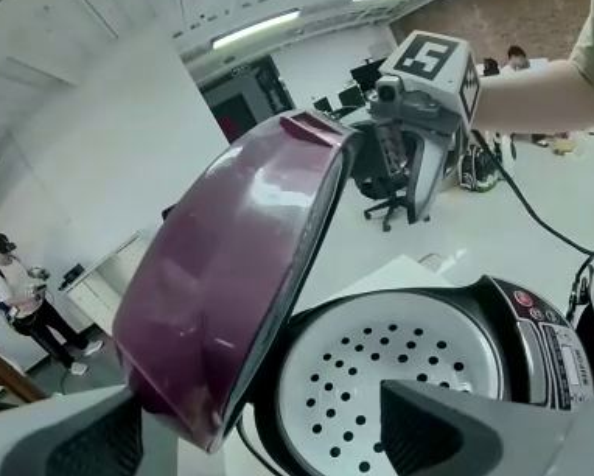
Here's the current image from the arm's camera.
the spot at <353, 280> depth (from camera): 6 feet
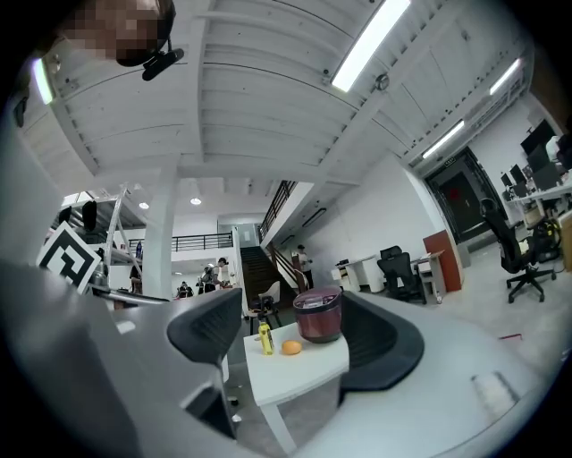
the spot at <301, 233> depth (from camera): 17 feet
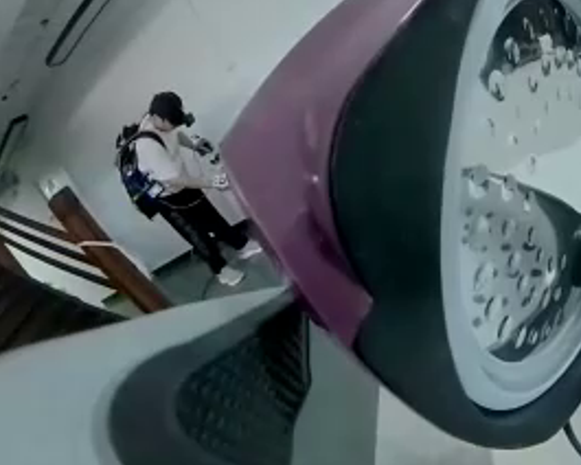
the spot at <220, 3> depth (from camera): 7 feet
